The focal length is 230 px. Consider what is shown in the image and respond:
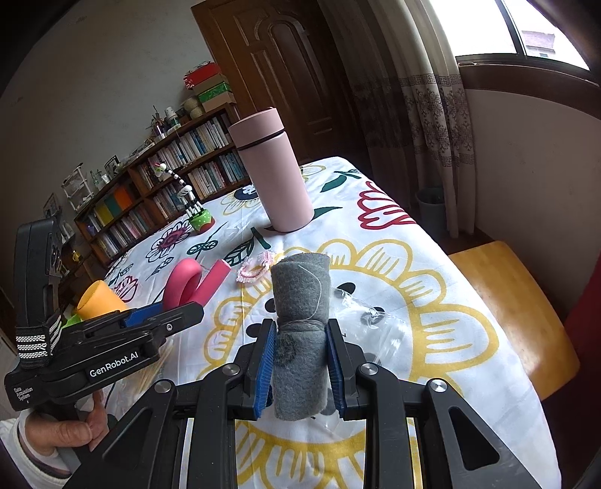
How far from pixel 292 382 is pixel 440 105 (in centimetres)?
112.2

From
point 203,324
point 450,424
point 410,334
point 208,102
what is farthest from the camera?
point 208,102

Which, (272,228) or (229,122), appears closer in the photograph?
(272,228)

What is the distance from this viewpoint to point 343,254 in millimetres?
237

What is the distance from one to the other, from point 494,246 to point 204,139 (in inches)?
64.34

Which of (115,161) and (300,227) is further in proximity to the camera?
(115,161)

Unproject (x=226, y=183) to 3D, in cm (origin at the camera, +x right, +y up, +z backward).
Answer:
(-51.0, 54.9, -143.1)

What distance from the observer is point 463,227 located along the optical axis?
3.351 feet

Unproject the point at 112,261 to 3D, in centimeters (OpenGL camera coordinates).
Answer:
(-167.3, 3.5, -153.0)

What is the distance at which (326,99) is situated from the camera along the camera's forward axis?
4.378ft

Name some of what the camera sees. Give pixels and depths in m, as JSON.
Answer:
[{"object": "rolled grey felt cloth", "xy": [301, 319], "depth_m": 0.109}]

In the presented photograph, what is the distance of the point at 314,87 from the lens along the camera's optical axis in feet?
4.189

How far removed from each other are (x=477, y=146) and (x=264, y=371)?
47.21 inches

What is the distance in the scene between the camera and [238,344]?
0.640 ft

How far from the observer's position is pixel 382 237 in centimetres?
23.7

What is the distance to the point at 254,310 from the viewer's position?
221 mm

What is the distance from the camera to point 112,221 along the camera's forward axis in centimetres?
136.9

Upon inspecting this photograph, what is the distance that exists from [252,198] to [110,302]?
340 mm
